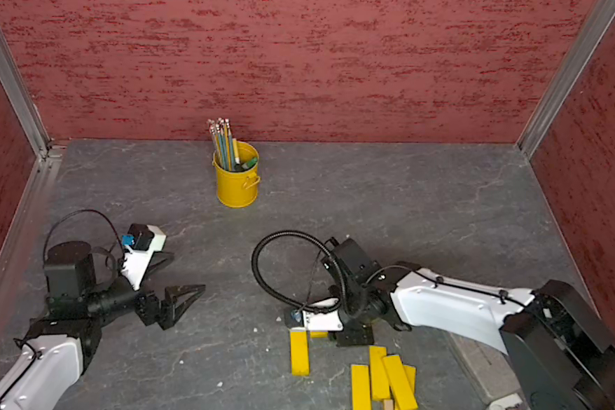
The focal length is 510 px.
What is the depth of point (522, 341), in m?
0.479
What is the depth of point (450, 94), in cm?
115.1
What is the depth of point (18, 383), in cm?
51.5
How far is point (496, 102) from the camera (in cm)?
117.4
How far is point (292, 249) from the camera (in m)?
1.054
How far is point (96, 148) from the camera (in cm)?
123.1
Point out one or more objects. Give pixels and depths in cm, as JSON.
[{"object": "yellow metal pencil bucket", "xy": [232, 189], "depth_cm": 108.2}, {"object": "bundle of coloured pencils", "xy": [227, 158], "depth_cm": 105.9}]
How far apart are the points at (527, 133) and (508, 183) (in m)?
0.150
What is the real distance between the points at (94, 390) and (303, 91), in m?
0.739
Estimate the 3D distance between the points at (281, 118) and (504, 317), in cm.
78.8
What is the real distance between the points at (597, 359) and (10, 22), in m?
1.107
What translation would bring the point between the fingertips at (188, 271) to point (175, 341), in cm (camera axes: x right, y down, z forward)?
-3.7, 14.1, 8.6
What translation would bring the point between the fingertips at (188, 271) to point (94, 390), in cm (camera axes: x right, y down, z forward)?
-16.6, 20.9, 3.4
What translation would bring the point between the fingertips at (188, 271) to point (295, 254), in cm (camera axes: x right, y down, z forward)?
18.9, -0.2, 20.9
